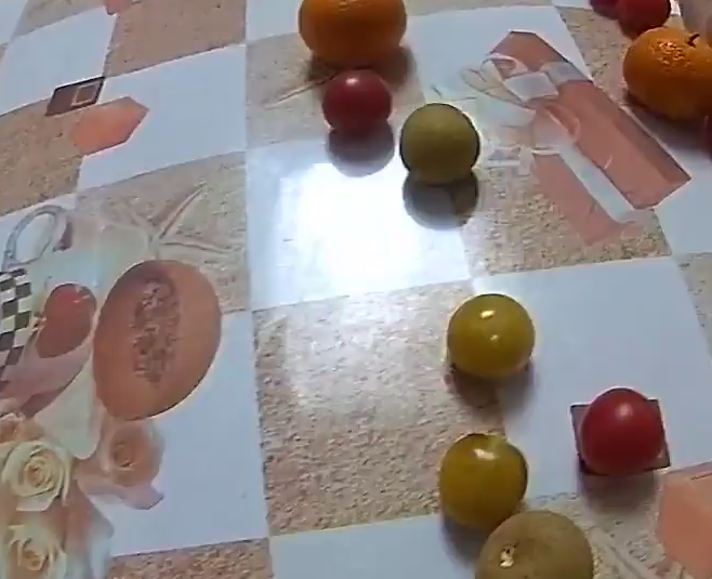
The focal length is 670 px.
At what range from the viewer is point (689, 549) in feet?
0.469

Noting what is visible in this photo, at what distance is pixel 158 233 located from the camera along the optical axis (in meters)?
0.212

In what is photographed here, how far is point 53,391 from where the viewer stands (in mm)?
186

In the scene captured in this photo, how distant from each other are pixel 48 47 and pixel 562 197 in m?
0.247

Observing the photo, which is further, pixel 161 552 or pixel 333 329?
pixel 333 329

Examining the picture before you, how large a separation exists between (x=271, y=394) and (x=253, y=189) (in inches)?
2.91

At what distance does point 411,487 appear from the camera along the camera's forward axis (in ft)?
0.524

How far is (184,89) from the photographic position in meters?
0.251

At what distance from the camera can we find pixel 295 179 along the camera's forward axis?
0.217 metres

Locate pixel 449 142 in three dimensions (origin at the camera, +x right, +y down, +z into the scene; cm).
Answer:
(2.7, -4.4, 19.4)

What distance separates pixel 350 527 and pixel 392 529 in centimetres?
1.1

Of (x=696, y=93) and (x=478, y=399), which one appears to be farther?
(x=696, y=93)

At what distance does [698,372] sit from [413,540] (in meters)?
0.092

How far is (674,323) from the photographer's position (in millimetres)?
177

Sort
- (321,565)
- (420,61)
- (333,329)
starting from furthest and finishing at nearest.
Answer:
1. (420,61)
2. (333,329)
3. (321,565)

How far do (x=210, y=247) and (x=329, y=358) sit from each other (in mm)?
56

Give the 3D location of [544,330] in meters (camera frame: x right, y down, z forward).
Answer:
(0.052, 0.010, 0.179)

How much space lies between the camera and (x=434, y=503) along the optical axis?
0.157 m

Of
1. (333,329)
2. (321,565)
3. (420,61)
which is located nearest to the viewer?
(321,565)

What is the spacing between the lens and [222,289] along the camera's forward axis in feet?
0.647

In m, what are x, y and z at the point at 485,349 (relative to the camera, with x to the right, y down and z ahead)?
(0.032, 0.014, 0.161)

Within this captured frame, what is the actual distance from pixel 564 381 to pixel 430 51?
14.2 centimetres

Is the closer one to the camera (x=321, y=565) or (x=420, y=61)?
(x=321, y=565)
